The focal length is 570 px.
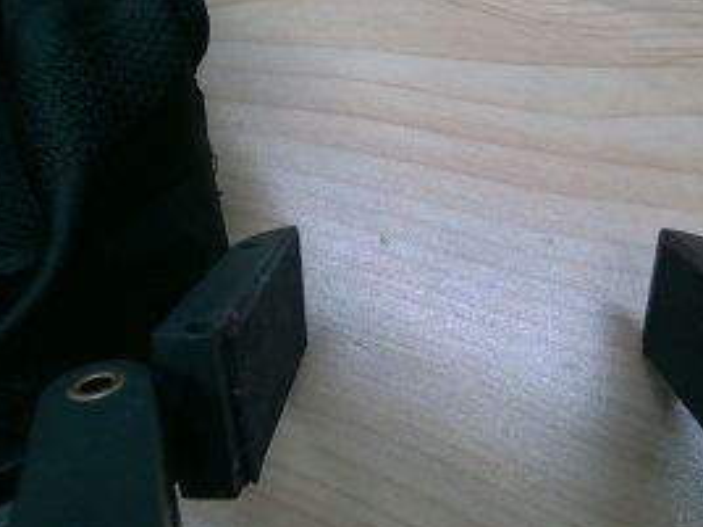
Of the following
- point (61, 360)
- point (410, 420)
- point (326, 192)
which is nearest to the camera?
point (61, 360)

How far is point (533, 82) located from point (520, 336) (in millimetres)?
69

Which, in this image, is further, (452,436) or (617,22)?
(617,22)

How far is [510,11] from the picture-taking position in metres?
0.15

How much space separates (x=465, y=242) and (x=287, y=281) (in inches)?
1.92

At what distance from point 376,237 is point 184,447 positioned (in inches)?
2.65

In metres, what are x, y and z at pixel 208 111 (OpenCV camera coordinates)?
(-0.035, -0.038, 0.148)

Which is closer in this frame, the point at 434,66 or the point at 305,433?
the point at 305,433

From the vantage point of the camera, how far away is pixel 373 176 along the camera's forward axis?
133mm

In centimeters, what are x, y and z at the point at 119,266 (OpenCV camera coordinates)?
(-3.5, 0.0, 9.2)

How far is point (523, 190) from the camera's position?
0.13 m

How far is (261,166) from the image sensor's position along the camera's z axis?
0.14 meters

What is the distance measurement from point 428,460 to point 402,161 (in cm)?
6.7

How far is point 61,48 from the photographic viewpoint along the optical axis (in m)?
0.08

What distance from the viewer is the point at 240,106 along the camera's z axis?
0.15 meters

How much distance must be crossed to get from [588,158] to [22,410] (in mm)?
119

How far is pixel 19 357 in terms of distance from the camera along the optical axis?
8.6 cm

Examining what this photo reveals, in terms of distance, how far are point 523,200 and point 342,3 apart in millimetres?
80

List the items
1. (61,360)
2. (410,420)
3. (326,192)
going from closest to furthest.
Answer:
(61,360), (410,420), (326,192)

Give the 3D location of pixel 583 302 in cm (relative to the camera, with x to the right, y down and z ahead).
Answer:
(4.8, 0.8, 11.4)

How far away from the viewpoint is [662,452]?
10.0 cm

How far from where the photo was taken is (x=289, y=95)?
0.15 metres

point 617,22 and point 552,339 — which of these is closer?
point 552,339
